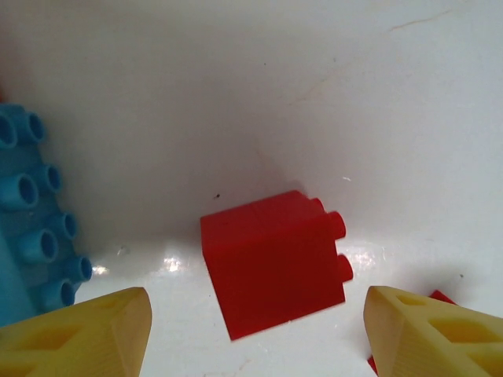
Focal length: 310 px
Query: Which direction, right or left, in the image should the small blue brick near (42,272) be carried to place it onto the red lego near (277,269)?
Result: right
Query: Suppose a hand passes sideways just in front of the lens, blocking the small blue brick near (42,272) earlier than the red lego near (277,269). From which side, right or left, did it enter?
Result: left
